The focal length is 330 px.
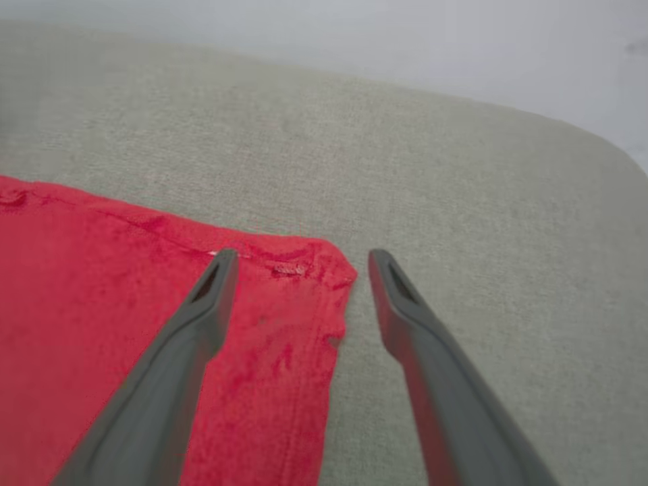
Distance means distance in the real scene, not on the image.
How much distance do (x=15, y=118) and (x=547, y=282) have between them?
419mm

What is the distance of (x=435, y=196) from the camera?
25.5cm

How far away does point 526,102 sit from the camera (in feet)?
1.631

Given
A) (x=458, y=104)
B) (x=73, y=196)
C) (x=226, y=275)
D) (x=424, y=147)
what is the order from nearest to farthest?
(x=226, y=275) < (x=73, y=196) < (x=424, y=147) < (x=458, y=104)

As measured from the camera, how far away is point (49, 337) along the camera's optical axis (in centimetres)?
16.4

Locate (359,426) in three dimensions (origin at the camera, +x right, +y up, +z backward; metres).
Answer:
(0.018, -0.094, -0.170)

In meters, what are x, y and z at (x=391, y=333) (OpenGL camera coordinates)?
(0.017, -0.023, -0.086)

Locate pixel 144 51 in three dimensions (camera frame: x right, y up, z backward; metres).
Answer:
(-0.184, 0.197, -0.320)

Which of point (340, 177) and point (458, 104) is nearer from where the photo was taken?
point (340, 177)

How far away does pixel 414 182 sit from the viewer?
0.260 m

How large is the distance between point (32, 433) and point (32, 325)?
5.5 centimetres

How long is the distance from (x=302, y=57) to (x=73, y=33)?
0.292 metres

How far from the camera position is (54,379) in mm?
156

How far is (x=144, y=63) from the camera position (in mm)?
305

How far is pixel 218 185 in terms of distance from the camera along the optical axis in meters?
0.230

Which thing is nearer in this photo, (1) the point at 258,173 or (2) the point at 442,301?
(2) the point at 442,301

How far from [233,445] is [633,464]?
216 millimetres

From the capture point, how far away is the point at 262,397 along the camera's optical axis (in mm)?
164

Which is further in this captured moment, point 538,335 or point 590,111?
point 590,111

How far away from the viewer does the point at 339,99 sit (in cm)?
31.0

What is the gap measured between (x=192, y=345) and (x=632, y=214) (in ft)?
1.193

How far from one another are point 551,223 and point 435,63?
31.9 centimetres

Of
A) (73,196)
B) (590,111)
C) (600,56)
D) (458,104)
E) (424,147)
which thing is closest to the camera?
(73,196)
